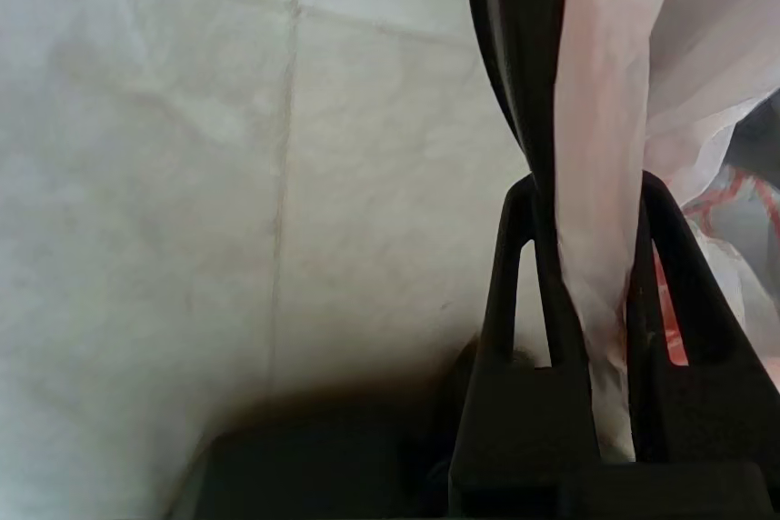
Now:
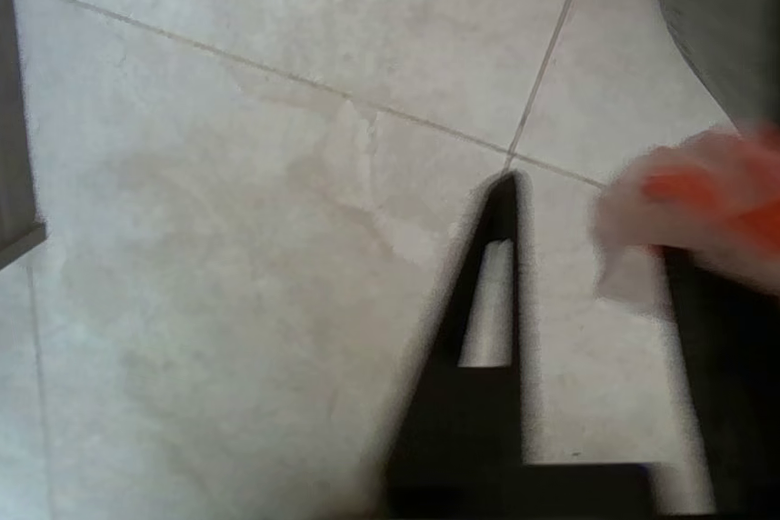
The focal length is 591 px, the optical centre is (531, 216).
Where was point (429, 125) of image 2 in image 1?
out of view
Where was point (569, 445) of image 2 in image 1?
[436, 297]
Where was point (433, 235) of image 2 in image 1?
[238, 111]
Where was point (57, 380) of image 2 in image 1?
out of view
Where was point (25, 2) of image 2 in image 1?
out of view
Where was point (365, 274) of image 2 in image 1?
[179, 163]
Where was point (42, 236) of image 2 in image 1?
out of view
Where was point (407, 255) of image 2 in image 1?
[217, 135]
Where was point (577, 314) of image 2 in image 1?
[409, 169]
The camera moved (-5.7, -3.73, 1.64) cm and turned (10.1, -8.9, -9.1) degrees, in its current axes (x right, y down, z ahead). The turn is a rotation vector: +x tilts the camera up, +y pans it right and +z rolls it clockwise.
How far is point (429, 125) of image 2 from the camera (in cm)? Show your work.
Same point in image 1: out of view, so can't triangulate
Depth: about 37.4 cm
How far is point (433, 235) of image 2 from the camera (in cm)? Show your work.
Same point in image 1: (238, 111)
Lens distortion: small
Without the rotation = (238, 111) rotated by (-10.1, 8.9, 9.1) degrees = (360, 185)
Disparity in x = 360 - 433 = -73 px
Pixels from centre = 360 - 531 = -171 px
Depth = (focal length * move right - pixels from centre * move ahead) / disparity = (591 * (-5.7) - (-171) * 1.64) / (-73) = (-3368.7 - (-280.44)) / (-73) = -3088.26 / (-73) = 42.3 cm
